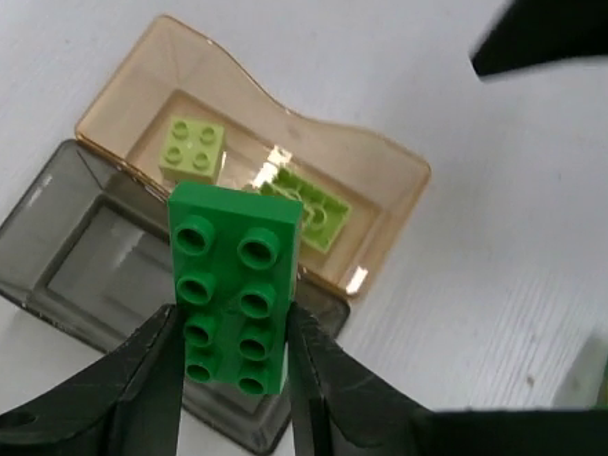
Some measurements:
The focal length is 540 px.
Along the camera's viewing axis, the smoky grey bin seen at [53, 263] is twenty-nine centimetres out.
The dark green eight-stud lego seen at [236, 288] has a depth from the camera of thirteen centimetres.
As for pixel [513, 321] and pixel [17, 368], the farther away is pixel [513, 321].
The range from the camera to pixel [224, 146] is thirty-one centimetres.
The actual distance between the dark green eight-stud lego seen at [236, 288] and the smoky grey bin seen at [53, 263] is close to twenty centimetres.
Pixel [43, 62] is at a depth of thirty-three centimetres.
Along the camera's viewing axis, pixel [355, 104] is thirty-five centimetres out.
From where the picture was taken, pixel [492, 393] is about thirty-one centimetres away.
